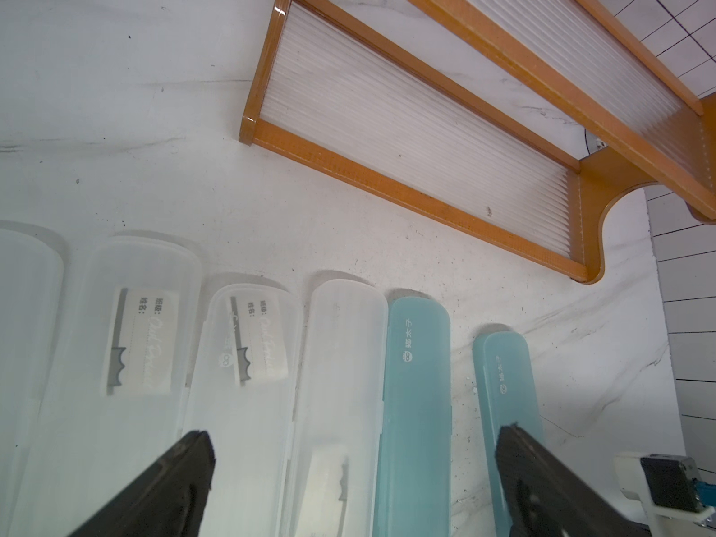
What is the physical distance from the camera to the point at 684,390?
0.574 m

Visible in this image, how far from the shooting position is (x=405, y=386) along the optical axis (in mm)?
294

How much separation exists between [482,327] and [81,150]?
413mm

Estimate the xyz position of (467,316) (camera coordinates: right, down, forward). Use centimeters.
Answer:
(12.7, 5.3, 36.2)

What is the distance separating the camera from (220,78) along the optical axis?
0.274 m

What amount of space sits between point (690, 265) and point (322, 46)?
73.8 centimetres

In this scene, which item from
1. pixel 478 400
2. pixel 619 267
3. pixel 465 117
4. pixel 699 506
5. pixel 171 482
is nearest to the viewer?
pixel 171 482

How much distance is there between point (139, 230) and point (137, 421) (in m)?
0.128

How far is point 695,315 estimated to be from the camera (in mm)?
577

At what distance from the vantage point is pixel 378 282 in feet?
1.032

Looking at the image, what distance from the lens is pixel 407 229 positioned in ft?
1.132

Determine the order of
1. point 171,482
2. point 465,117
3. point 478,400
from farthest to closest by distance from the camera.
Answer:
point 465,117 → point 478,400 → point 171,482

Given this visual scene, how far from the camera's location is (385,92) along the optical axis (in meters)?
0.356

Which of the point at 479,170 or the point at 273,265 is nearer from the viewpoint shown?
the point at 273,265

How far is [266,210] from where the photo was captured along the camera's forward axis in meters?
0.272

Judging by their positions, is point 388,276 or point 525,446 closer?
point 525,446

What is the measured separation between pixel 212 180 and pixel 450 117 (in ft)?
0.994

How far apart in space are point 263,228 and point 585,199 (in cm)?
48.9

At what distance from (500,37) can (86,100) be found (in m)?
0.305

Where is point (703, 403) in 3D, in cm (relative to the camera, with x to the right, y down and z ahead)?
(60.1, 22.0, 55.7)

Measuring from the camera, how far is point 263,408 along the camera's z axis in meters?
0.239

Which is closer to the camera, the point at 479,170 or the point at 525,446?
the point at 525,446

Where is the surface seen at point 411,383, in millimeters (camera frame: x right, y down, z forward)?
(52, 105, 297)
